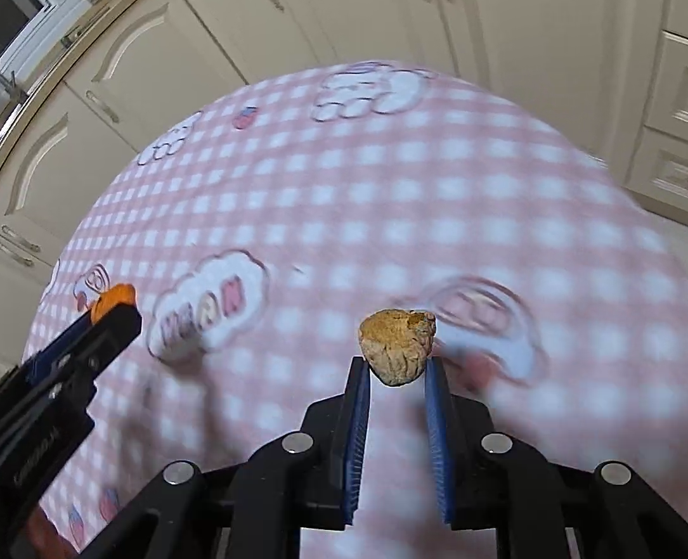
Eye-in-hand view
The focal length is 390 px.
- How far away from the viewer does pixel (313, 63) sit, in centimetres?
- about 96.2 centimetres
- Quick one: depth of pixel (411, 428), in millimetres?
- about 148 millimetres
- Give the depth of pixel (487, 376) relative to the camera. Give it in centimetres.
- about 14.3 centimetres
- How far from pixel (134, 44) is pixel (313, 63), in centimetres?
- about 54.4 centimetres
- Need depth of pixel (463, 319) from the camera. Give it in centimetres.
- about 15.6 centimetres
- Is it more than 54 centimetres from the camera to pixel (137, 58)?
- yes
